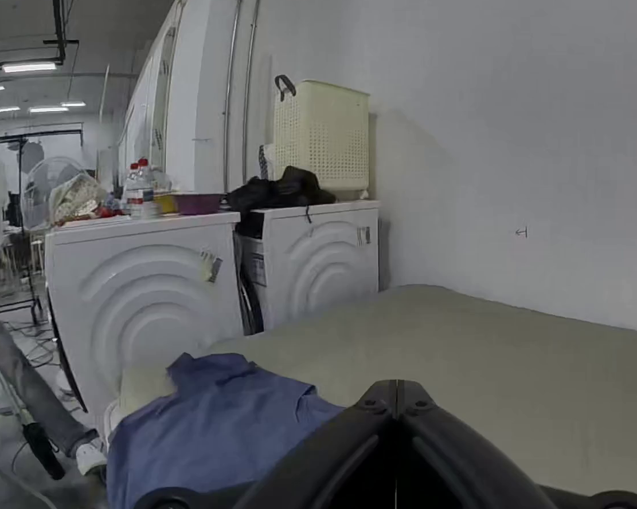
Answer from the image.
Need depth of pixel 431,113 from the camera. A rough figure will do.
About 122cm

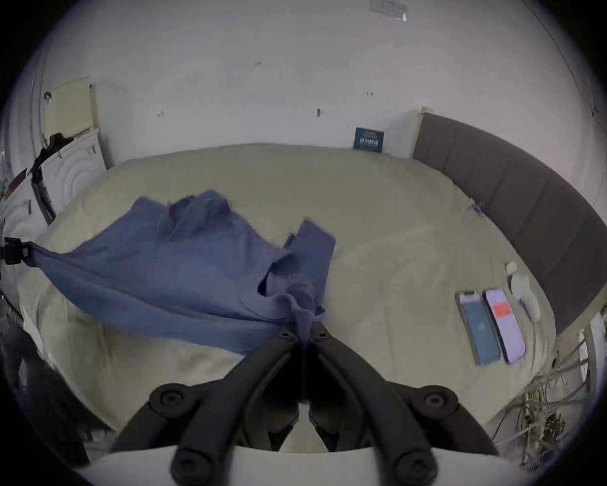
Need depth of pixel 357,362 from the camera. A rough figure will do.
About 7cm

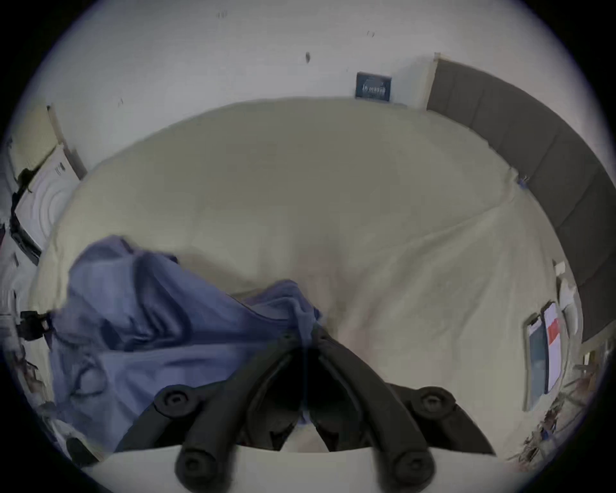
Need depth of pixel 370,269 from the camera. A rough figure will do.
About 16cm

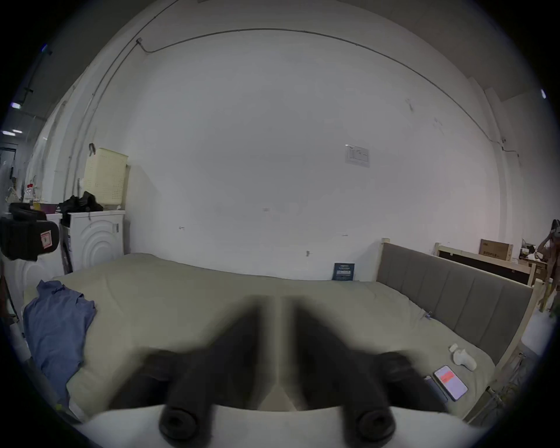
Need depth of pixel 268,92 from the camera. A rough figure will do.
About 110cm

